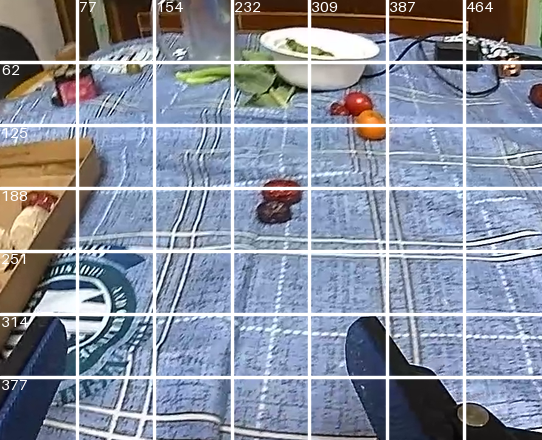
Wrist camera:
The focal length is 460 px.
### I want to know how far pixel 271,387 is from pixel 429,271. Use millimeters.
It's about 136 millimeters.

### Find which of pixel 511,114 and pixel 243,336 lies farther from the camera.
Pixel 511,114 is deeper.

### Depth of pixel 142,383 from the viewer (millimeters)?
Roughly 238 millimeters.

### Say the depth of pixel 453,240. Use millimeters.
Roughly 321 millimeters.

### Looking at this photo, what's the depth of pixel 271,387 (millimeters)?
237 millimeters or so.

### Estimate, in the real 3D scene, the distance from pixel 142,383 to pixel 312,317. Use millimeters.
About 109 millimeters apart.

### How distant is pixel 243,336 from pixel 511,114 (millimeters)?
My estimate is 423 millimeters.

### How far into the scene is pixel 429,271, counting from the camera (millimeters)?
Somewhere near 300 millimeters.

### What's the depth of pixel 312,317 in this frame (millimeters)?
Somewhere near 276 millimeters.

